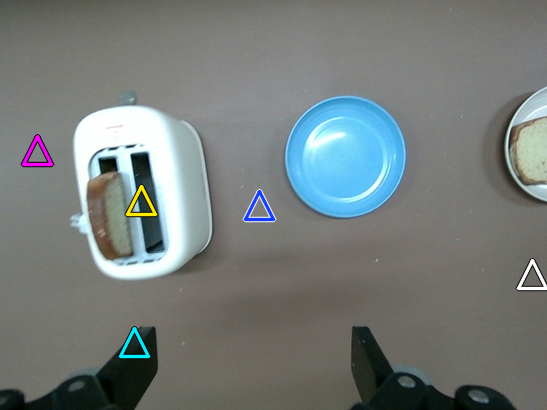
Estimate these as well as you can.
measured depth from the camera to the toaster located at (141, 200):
433 mm.
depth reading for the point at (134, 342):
134 mm.
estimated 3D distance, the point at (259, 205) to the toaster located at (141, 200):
206 mm.
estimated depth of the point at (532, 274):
587 mm.
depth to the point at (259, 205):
576 mm.
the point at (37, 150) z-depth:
568 mm.
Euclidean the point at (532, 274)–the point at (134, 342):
690 mm.
